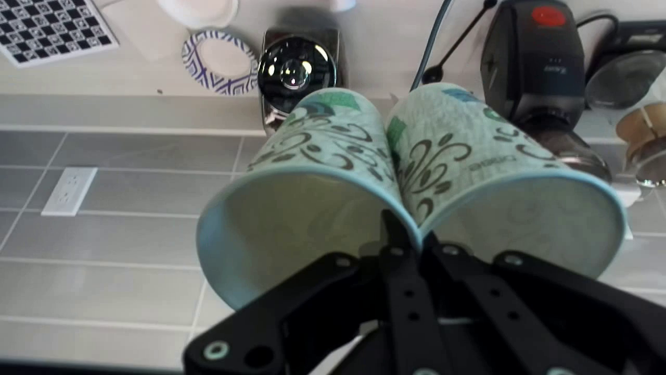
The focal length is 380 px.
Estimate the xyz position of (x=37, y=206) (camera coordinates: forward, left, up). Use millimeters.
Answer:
(744, 580, -32)

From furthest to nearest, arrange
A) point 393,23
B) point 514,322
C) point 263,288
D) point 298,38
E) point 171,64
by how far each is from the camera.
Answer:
point 171,64 > point 393,23 > point 298,38 > point 263,288 > point 514,322

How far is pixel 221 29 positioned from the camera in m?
0.727

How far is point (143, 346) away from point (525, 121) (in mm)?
687

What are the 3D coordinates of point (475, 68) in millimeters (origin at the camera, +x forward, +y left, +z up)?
(750, -276, 239)

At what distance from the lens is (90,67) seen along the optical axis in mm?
807

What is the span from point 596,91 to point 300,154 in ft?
2.599

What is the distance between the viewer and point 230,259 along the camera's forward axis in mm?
173

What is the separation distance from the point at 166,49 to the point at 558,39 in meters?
0.691

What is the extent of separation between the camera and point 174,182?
760mm

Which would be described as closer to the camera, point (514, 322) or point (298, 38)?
point (514, 322)

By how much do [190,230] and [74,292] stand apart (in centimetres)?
21.6

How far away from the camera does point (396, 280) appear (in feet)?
0.338

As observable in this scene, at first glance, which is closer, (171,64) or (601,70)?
(601,70)

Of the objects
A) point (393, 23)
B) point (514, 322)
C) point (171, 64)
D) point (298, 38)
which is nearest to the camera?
point (514, 322)

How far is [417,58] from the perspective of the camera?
0.740 meters

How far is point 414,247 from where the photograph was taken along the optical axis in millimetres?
137

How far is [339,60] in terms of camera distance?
64.5cm

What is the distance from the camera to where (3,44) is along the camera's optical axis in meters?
0.706

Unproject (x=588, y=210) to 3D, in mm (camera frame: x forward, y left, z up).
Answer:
(155, -103, -8)

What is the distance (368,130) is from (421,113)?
33mm

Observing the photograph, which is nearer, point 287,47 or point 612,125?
point 287,47

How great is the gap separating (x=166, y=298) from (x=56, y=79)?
572 millimetres
